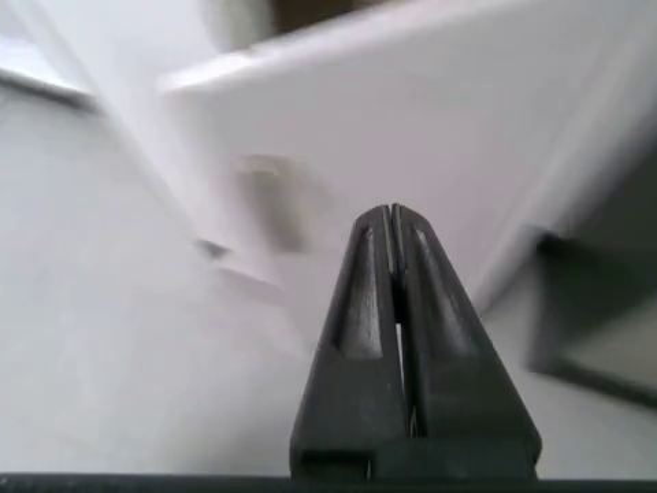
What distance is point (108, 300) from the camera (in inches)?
44.19

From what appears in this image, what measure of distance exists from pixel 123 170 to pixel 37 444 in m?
0.69

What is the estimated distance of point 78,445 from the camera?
39.82 inches

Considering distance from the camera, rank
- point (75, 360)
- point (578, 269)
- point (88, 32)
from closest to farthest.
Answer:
point (88, 32)
point (578, 269)
point (75, 360)

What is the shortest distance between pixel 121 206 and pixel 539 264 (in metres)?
1.07

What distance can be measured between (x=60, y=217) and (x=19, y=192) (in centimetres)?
15.4

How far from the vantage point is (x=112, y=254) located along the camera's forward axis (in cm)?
116.5

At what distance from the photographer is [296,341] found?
1044mm

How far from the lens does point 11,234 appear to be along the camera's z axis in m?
1.22

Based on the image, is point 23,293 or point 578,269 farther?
point 23,293

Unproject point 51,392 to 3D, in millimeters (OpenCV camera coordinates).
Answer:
(-624, 330, 1061)

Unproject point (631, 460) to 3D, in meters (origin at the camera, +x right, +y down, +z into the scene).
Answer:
(0.631, 0.446, 0.890)

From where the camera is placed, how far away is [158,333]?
1083 millimetres

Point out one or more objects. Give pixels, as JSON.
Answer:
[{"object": "handle", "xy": [271, 185]}]

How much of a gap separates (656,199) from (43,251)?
131.4cm

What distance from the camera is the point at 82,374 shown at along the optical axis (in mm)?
1068

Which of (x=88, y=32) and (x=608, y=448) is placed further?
(x=608, y=448)

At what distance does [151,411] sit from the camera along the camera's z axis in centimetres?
102.2
